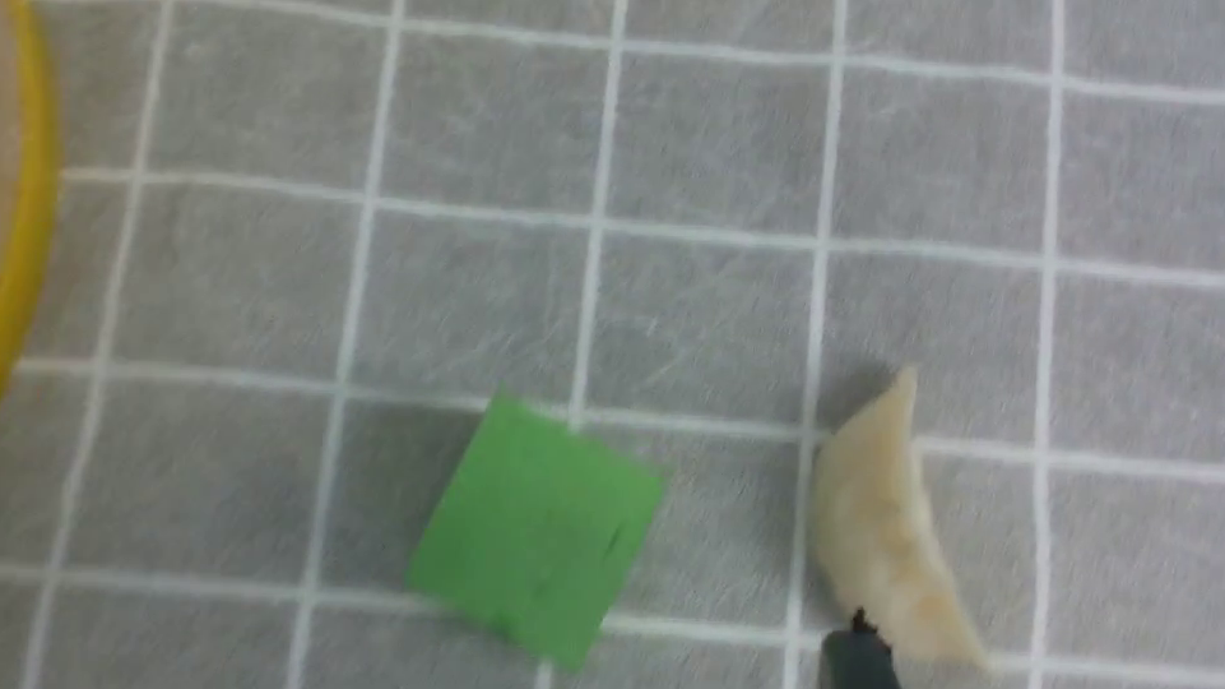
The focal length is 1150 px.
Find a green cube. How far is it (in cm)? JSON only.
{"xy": [533, 539], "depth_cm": 19.9}
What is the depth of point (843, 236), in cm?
24.9
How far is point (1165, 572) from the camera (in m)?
0.237
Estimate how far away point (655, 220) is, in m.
0.249
